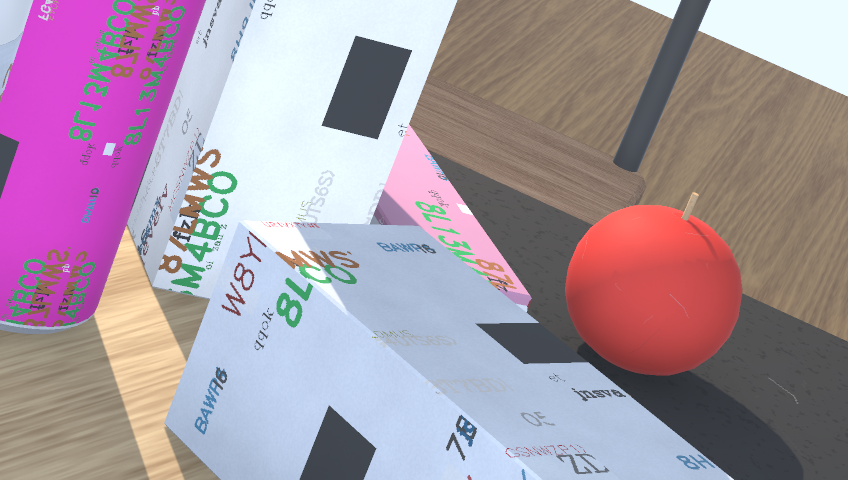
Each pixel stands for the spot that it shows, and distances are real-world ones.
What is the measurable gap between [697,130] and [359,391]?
13.006ft

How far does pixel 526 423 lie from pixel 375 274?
80 millimetres

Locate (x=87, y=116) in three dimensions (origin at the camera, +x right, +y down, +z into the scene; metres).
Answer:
(-0.098, -0.036, 0.738)

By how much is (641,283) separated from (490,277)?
2.41 inches

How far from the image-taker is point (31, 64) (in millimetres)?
731

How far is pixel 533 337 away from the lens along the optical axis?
72.3 cm

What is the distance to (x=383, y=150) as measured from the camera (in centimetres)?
83.5

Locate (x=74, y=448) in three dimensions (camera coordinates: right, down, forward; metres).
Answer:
(-0.098, 0.059, 0.715)

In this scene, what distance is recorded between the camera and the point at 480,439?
25.71 inches

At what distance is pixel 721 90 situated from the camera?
493.0cm

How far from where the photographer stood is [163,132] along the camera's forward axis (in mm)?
858

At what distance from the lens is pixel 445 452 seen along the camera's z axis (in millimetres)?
662

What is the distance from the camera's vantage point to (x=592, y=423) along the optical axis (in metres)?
0.68

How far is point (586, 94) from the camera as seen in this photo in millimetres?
4559

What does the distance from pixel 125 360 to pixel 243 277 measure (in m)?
0.07

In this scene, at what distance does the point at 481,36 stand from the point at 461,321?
3961 millimetres

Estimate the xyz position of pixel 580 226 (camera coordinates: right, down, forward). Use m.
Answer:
(0.065, -0.006, 1.050)

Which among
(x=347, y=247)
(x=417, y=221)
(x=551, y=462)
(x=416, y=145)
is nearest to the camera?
(x=551, y=462)

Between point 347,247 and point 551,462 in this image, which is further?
point 347,247

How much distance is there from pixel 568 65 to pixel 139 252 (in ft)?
12.69

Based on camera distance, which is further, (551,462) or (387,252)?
(387,252)

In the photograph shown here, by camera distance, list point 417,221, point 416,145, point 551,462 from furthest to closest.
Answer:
point 416,145, point 417,221, point 551,462
